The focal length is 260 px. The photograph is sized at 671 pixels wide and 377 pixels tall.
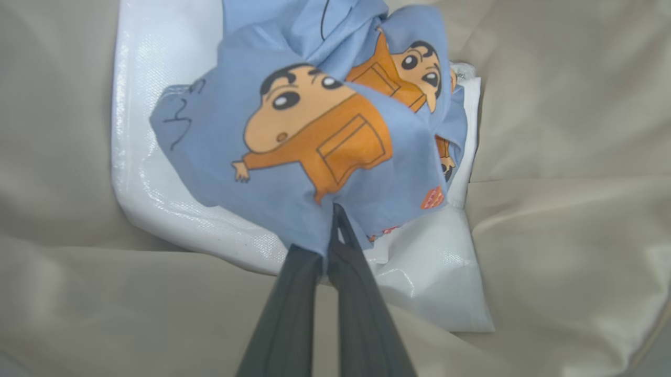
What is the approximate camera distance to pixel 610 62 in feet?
0.365

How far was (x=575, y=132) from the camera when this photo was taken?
0.128 meters

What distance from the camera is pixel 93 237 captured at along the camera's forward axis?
14.1 centimetres

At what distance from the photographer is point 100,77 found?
13.6 cm

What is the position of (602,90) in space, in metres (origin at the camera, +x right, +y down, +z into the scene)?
(0.128, -0.045, 0.117)

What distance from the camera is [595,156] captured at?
0.120m

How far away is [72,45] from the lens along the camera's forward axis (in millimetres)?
122

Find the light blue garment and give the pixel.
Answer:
(315,146)

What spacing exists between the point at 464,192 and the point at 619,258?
0.089 metres

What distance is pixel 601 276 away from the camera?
0.353 feet

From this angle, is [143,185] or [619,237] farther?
[143,185]

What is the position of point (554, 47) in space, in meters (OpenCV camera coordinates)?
(0.117, -0.072, 0.131)

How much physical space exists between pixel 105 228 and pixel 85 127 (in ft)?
0.194

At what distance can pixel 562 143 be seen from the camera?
0.133 m

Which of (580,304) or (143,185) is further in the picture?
(143,185)

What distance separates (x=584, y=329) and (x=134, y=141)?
250 millimetres

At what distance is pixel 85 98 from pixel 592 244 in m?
0.267
